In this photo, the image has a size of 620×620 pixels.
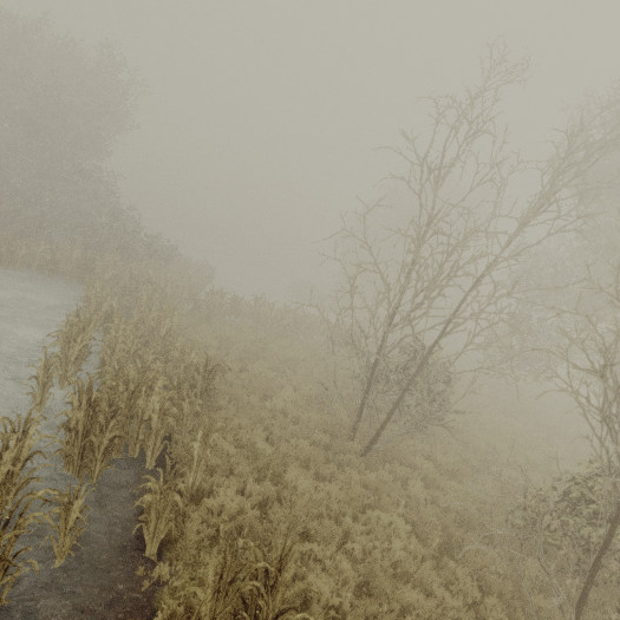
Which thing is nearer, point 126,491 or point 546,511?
point 546,511

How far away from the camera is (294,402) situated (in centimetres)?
1307

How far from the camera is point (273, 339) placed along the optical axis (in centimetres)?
1892

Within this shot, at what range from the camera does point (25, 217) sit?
24.7 m

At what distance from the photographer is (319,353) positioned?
20245 millimetres

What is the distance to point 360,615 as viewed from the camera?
546 cm

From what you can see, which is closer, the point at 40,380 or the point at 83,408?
the point at 83,408

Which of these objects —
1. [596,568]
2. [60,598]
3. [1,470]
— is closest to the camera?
[60,598]

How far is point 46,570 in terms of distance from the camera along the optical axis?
16.7 feet

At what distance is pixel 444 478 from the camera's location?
31.9 feet

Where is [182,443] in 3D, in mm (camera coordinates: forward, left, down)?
(8541, 2903, 3005)

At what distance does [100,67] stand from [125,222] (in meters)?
12.5

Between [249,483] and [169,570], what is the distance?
2354 millimetres

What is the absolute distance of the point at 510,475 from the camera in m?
12.3

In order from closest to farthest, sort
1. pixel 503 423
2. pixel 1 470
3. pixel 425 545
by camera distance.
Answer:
pixel 1 470, pixel 425 545, pixel 503 423

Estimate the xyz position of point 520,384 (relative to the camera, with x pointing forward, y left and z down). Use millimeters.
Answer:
(27287, -14519, 5119)

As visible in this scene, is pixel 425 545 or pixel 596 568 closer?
pixel 596 568

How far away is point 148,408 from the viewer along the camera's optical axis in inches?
297

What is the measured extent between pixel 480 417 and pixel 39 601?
15920 mm

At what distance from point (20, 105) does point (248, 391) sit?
82.2 ft
